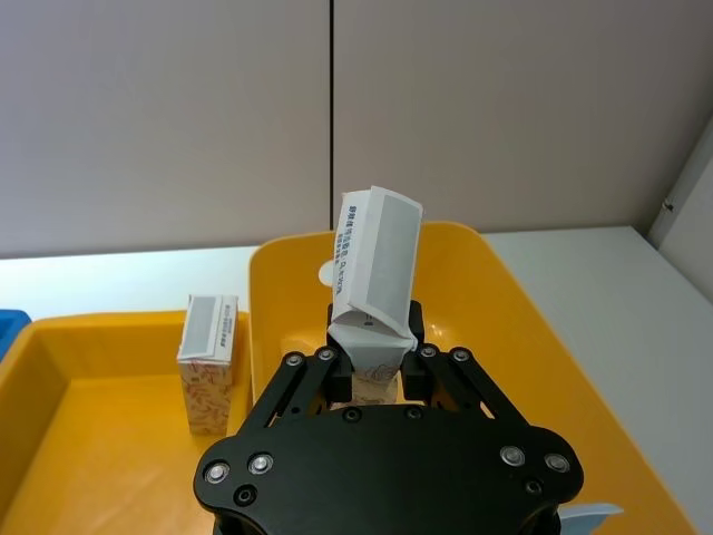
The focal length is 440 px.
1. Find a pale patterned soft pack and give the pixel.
column 375, row 269
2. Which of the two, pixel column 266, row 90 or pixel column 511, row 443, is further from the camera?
Pixel column 266, row 90 sits farther back.
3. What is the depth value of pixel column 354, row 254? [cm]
The camera is 15.8cm from pixel column 354, row 254.
